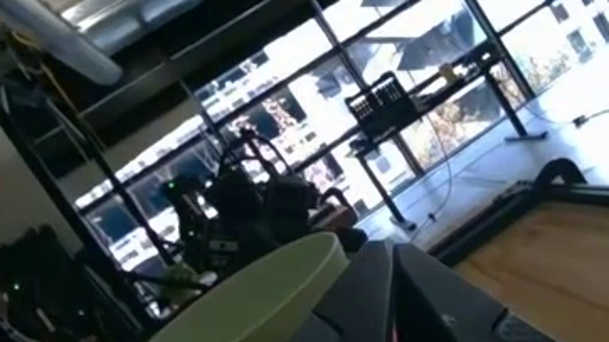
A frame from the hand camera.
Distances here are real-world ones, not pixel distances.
Find the distance between pixel (470, 103) and pixel (266, 192). Don't use digits.
four hundred fifty-five centimetres
I'd like the distance from the camera to pixel (266, 192). Don't use digits.
sixty-six centimetres
Depth of pixel (446, 7) from the viewer? Don't use digits.
four hundred ninety centimetres
quick q: pixel (524, 108) under 600 centimetres from the cam? Return a boolean.
true
So how far away from us is pixel (125, 98) in this picture? Don't use digits.
four hundred eighty-nine centimetres
Please tell me the depth of pixel (470, 103) as seen from the camera. Don't use digits.
four hundred eighty-nine centimetres
